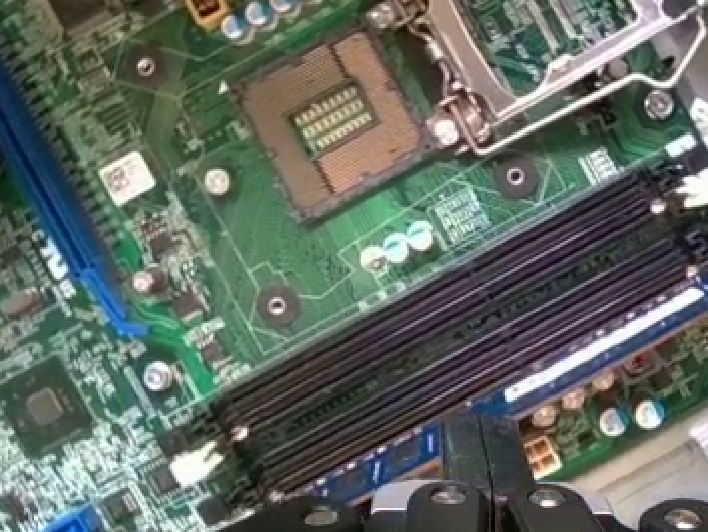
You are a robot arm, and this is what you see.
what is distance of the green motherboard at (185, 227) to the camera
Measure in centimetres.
22.6 centimetres
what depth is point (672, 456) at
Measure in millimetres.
233 millimetres
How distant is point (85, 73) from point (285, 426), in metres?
0.112 metres
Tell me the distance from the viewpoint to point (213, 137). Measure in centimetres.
22.2 centimetres
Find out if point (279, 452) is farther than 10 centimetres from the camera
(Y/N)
Y
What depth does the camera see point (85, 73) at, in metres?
0.223 metres
